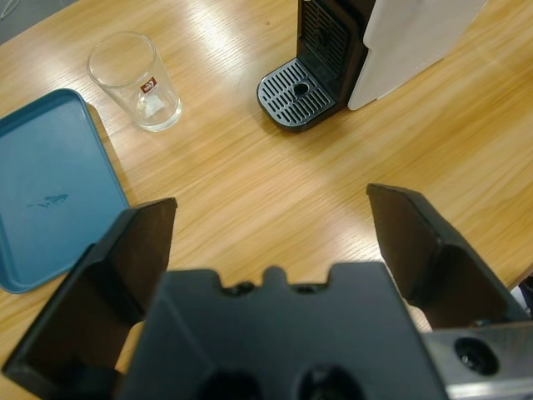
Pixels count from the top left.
Would turning the camera right swing it toward or away from the red logo?

away from

If an object at the centre and the red logo were listed from right to left, would the red logo be listed before or after the centre object?

after

